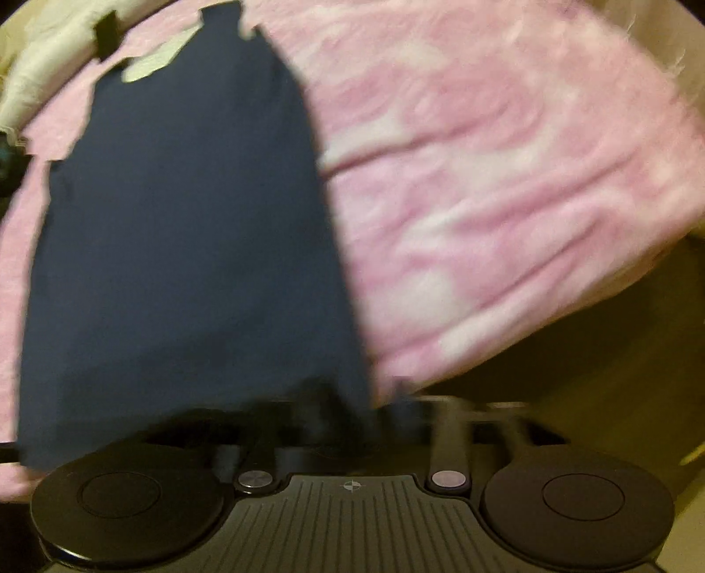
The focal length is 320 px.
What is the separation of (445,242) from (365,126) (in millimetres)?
107

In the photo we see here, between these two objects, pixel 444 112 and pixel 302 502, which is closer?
pixel 302 502

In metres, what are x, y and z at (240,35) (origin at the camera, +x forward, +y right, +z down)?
(0.292, -0.137, -0.341)

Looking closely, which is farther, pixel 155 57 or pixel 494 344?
pixel 155 57

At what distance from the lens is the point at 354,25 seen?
0.252 metres

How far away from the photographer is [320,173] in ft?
0.679

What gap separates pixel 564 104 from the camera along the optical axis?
0.181m

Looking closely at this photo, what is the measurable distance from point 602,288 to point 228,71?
39.4cm

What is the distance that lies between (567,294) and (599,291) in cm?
3.3

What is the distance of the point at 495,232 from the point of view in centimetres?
17.1

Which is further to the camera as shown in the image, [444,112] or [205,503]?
[444,112]

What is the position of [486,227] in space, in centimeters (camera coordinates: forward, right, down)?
(17.3, 7.9, -4.5)

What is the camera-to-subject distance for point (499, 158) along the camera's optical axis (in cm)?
18.1

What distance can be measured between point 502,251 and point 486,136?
0.280ft

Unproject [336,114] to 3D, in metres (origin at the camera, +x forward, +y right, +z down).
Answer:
(0.219, -0.010, -0.145)

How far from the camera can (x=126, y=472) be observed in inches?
2.00

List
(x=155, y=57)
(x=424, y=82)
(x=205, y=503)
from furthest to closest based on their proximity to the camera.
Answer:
(x=155, y=57) > (x=424, y=82) > (x=205, y=503)

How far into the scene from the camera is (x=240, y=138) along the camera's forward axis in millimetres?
234

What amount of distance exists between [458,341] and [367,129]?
0.508 ft

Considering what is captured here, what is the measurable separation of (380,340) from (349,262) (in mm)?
48

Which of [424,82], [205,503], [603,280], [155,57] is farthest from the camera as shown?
[155,57]

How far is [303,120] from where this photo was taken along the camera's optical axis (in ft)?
0.740

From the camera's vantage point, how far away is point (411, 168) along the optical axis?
19.1 centimetres
